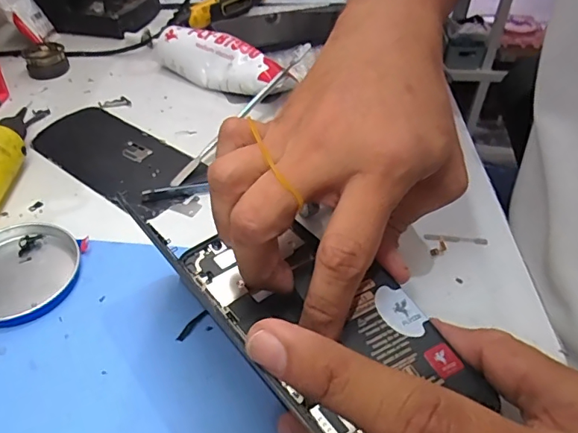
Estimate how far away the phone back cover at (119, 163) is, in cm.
35.6
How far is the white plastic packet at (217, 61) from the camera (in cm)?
42.9
